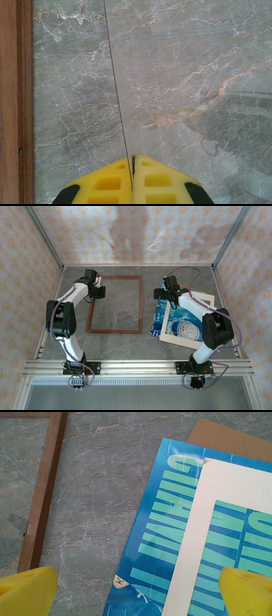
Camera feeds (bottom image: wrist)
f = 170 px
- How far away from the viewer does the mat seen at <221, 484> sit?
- 20 cm
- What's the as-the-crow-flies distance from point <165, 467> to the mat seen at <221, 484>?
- 7 cm
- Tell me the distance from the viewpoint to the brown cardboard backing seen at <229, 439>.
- 21 cm
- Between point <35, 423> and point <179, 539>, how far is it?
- 27 cm
